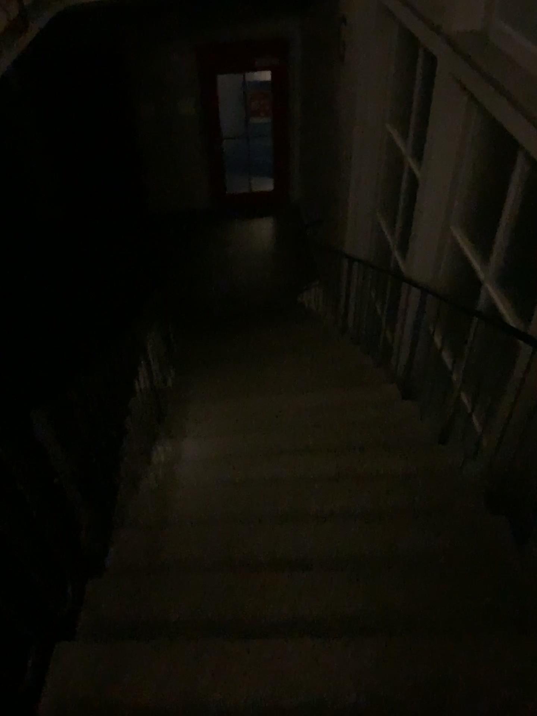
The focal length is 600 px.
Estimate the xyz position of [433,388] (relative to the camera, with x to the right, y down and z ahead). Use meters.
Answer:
(0.94, 0.22, 3.40)

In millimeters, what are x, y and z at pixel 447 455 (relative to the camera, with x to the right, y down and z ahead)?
(917, 537, 3057)

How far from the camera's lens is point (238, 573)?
7.23 ft

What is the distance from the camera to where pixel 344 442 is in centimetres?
339

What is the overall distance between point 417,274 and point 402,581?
8.28ft

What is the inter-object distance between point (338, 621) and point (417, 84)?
3687 millimetres

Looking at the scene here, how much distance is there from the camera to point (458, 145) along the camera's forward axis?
3631 mm

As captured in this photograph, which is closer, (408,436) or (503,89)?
(503,89)

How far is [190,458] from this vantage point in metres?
3.27

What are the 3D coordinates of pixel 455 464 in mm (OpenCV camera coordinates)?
(929, 561, 2957)

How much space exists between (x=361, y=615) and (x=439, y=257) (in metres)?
2.63

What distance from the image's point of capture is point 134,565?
2.27 m

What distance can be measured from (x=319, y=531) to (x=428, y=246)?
2314mm

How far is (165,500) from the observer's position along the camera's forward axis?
278 cm

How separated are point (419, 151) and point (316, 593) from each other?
11.1 feet

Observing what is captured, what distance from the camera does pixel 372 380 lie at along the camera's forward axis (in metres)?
4.42

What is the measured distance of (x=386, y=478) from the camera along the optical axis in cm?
291

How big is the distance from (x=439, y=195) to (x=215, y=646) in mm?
3065

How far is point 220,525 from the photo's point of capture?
253 centimetres
